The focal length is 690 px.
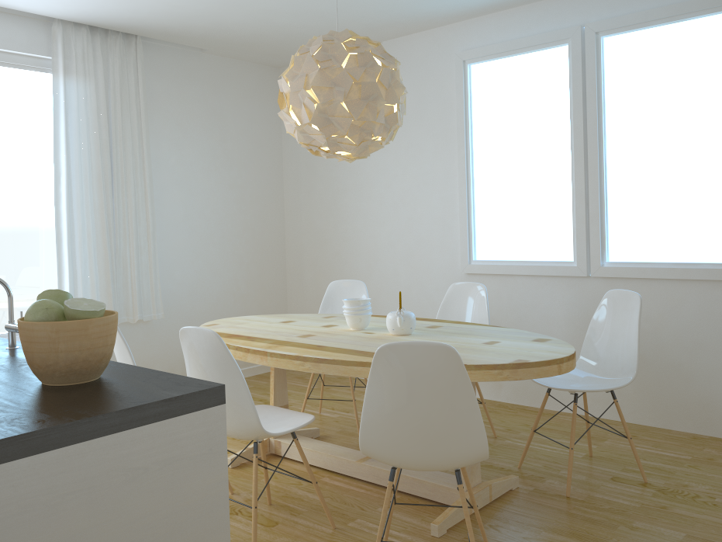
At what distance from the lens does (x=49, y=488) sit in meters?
1.15

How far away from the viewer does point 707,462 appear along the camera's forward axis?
3.60m

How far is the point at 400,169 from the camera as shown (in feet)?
17.4

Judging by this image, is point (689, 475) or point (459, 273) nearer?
point (689, 475)

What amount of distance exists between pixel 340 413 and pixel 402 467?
7.85 ft

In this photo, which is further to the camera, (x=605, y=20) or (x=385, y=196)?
(x=385, y=196)

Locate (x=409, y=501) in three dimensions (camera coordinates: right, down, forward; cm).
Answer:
(22, 105, 320)

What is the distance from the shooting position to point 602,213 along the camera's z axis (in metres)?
4.28

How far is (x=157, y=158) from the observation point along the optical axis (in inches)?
204

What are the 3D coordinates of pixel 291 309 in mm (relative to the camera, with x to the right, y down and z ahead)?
(-624, 345, 6209)

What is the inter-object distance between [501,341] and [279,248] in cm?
336

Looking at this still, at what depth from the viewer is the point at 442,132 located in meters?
5.03

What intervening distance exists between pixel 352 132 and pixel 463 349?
43.3 inches

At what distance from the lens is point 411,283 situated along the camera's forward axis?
5317 millimetres

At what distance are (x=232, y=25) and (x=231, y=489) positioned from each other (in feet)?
10.3

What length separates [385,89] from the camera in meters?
3.16

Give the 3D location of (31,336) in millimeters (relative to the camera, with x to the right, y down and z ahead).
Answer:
(-681, 135, 1413)

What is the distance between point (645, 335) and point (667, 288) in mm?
315

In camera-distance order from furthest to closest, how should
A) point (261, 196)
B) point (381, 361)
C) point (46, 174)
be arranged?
point (261, 196)
point (46, 174)
point (381, 361)

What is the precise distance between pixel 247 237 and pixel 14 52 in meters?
2.27

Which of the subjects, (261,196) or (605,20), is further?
(261,196)

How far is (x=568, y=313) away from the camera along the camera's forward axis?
4.51 metres

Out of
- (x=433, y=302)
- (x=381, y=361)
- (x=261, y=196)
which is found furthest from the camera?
(x=261, y=196)
